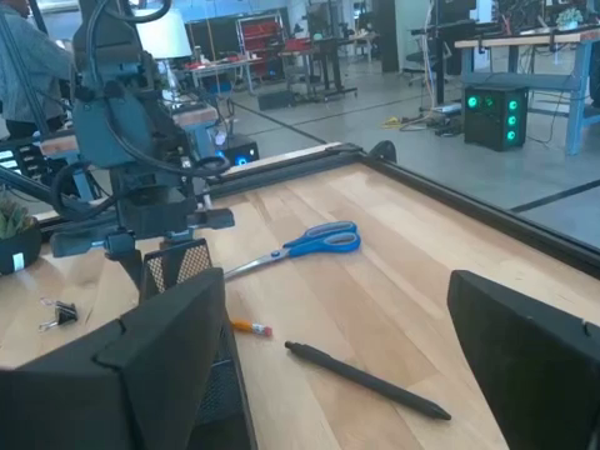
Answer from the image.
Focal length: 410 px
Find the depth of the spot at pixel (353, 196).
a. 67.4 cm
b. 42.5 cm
a.
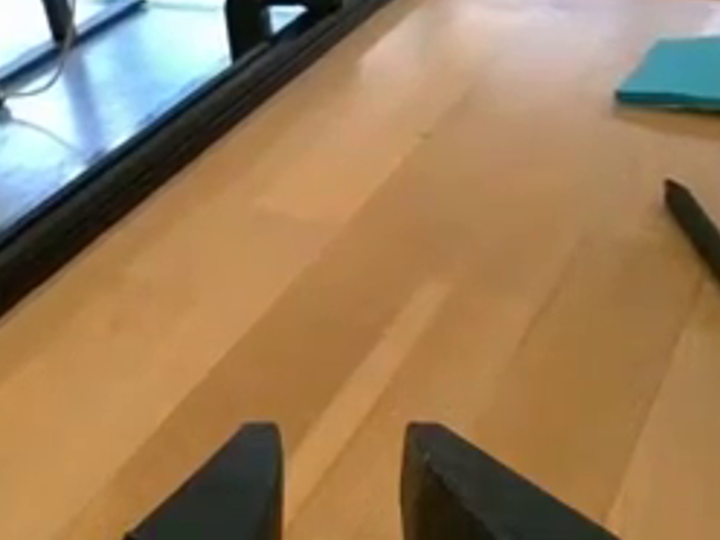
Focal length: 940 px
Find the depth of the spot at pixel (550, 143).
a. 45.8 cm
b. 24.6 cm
a.
